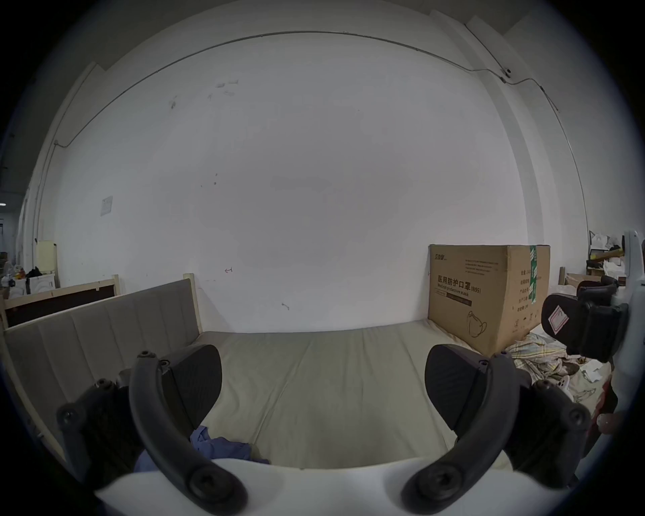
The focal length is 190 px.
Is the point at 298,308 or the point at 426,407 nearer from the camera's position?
the point at 426,407

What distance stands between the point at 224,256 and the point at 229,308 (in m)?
0.32

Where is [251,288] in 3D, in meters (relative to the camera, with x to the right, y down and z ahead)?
(-0.419, 0.173, 1.064)

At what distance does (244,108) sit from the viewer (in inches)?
39.04

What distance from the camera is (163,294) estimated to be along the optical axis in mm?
718

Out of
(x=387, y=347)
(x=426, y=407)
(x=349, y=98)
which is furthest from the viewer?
(x=349, y=98)

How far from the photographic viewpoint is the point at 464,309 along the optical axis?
77.9 cm

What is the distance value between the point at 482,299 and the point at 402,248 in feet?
1.82

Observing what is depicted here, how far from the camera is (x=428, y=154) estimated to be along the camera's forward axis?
3.474 feet

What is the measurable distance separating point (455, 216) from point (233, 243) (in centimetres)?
145.9

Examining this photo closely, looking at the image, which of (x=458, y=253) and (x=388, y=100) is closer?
(x=458, y=253)

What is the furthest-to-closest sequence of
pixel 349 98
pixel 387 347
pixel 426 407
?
pixel 349 98, pixel 387 347, pixel 426 407

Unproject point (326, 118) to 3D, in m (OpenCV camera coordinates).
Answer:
(0.021, -0.914, 1.025)

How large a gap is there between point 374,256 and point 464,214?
77.3 cm

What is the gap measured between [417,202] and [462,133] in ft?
2.75

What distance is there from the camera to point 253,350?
2.792ft

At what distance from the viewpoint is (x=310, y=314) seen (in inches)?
42.81

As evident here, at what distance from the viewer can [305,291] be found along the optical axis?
1.08m

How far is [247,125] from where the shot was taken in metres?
1.00

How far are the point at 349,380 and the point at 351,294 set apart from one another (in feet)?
1.78

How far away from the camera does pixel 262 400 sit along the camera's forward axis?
0.50 m

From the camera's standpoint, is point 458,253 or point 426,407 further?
point 458,253

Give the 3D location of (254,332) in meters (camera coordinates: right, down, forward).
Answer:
(-0.418, 0.454, 1.071)
